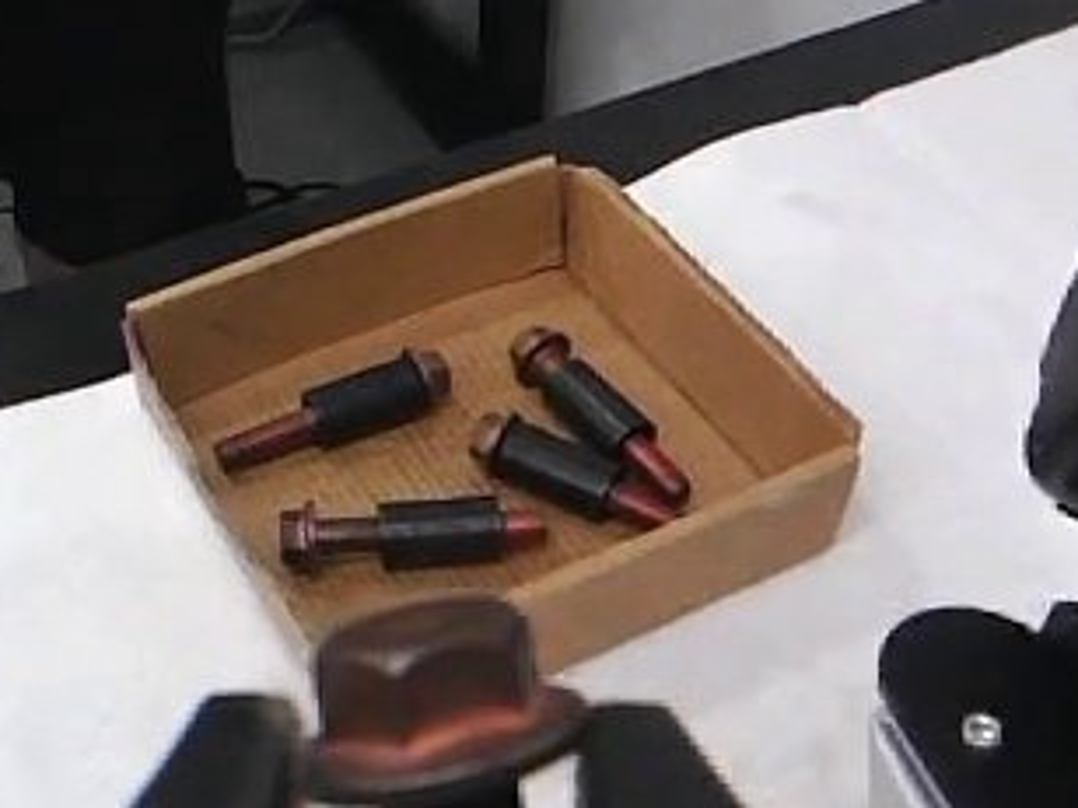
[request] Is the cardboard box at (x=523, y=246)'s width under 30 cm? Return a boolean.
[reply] true
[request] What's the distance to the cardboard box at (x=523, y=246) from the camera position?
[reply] Around 56.8 cm.
